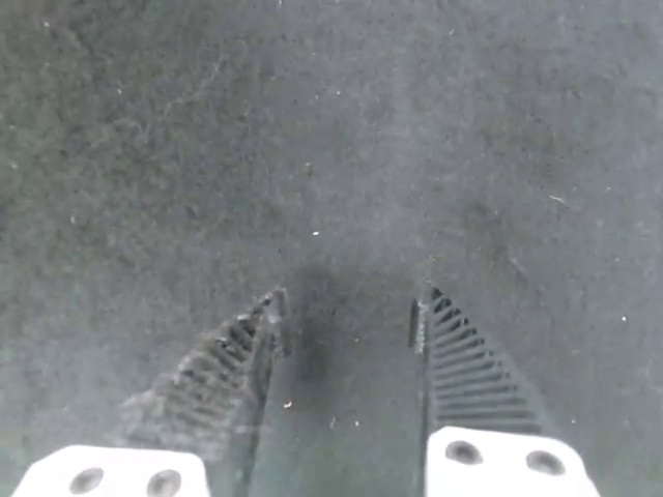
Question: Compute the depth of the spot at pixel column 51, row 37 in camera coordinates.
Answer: around 13.3 cm

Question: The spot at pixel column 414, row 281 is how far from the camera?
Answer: around 15.4 cm

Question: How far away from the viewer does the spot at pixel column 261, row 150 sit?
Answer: around 14.5 cm

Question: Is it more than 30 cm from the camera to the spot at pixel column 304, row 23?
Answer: nope

